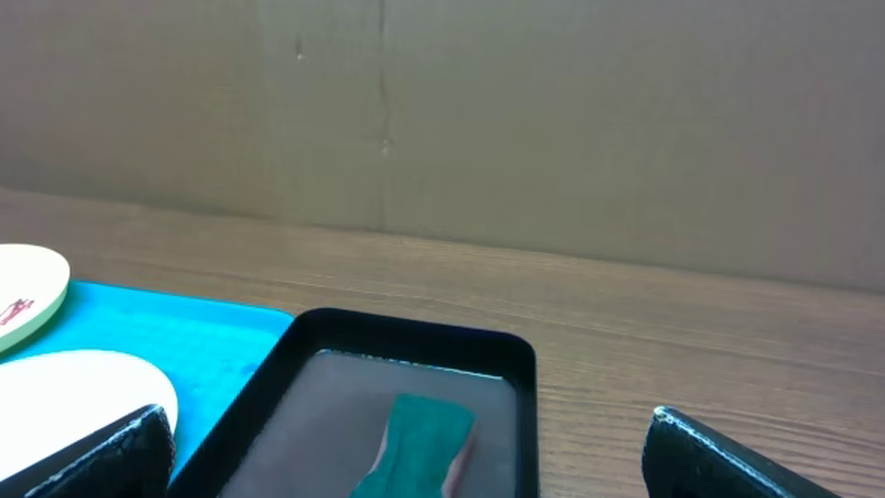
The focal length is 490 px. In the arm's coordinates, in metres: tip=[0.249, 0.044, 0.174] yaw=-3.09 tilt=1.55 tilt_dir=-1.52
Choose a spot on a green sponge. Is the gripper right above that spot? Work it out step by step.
Green sponge: pixel (401, 494)
Spot straight below the gripper: below the picture
Error right in the picture ≈ 0.003 m
Error up in the picture ≈ 0.107 m
Picture right, in the arm's axes = (cos(yaw), sin(yaw)) = (cos(-3.09), sin(-3.09)) = (-0.999, -0.052)
Picture up, in the arm's axes = (-sin(yaw), cos(yaw)) = (0.052, -0.999)
Move = error right · picture right + error up · picture up = 0.003 · (-0.999, -0.052) + 0.107 · (0.052, -0.999) = (0.003, -0.107) m
Target = tip + move = (0.249, 0.044) + (0.003, -0.107) = (0.252, -0.063) m
Distance to move = √(0.003² + (-0.107)²) = 0.107 m
Lined up (within 0.02 m)? 0.107 ≥ 0.02, so no
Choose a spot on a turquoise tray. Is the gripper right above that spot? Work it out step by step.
Turquoise tray: pixel (205, 339)
Spot straight below the gripper: below the picture
Error right in the picture ≈ -0.169 m
Error up in the picture ≈ 0.278 m
Picture right, in the arm's axes = (cos(yaw), sin(yaw)) = (cos(-3.09), sin(-3.09)) = (-0.999, -0.052)
Picture up, in the arm's axes = (-sin(yaw), cos(yaw)) = (0.052, -0.999)
Move = error right · picture right + error up · picture up = -0.169 · (-0.999, -0.052) + 0.278 · (0.052, -0.999) = (0.183, -0.269) m
Target = tip + move = (0.249, 0.044) + (0.183, -0.269) = (0.432, -0.225) m
Distance to move = √(0.183² + (-0.269)²) = 0.325 m
Lined up (within 0.02 m)? 0.325 ≥ 0.02, so no
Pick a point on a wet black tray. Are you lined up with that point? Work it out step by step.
Wet black tray: pixel (351, 336)
Spot straight below the gripper: below the picture
Error right in the picture ≈ -0.041 m
Error up in the picture ≈ 0.264 m
Picture right, in the arm's axes = (cos(yaw), sin(yaw)) = (cos(-3.09), sin(-3.09)) = (-0.999, -0.052)
Picture up, in the arm's axes = (-sin(yaw), cos(yaw)) = (0.052, -0.999)
Move = error right · picture right + error up · picture up = -0.041 · (-0.999, -0.052) + 0.264 · (0.052, -0.999) = (0.055, -0.262) m
Target = tip + move = (0.249, 0.044) + (0.055, -0.262) = (0.304, -0.218) m
Distance to move = √(0.055² + (-0.262)²) = 0.268 m
Lined up (within 0.02 m)? 0.268 ≥ 0.02, so no
